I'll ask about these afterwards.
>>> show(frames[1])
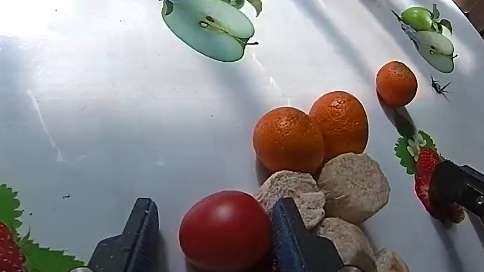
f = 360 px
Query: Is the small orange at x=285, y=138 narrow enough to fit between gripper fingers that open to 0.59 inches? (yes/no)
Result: No
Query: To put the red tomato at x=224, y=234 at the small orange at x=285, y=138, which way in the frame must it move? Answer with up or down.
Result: Up
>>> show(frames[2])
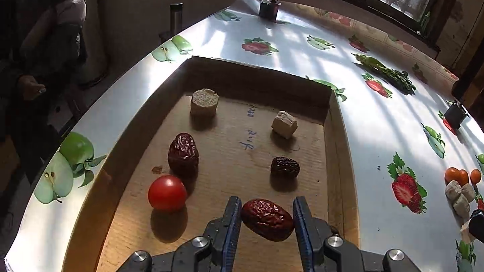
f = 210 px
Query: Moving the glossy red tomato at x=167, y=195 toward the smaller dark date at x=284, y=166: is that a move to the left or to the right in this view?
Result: Right
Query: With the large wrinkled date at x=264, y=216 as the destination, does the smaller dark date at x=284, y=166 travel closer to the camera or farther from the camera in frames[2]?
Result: Closer
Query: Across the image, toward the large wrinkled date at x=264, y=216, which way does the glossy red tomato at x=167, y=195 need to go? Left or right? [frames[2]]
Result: Right
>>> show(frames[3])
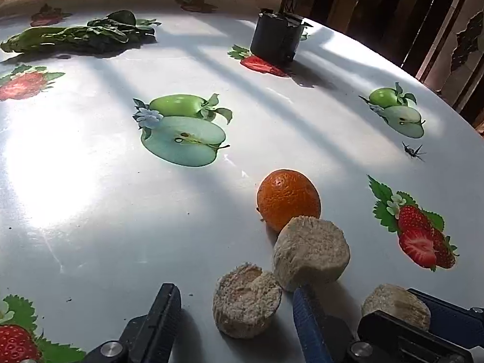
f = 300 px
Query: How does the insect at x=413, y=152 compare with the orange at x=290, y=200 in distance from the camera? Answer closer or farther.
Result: Farther
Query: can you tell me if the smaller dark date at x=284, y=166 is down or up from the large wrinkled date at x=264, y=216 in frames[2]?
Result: Up
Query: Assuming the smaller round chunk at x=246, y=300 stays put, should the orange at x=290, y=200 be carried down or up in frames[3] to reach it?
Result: Down
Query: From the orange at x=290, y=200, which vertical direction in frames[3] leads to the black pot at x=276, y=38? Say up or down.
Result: Up
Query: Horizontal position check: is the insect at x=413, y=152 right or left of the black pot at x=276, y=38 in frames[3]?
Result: Right
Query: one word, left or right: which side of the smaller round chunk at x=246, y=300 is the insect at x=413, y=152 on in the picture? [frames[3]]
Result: Right
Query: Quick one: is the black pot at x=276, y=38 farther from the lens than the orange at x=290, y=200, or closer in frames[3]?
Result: Farther
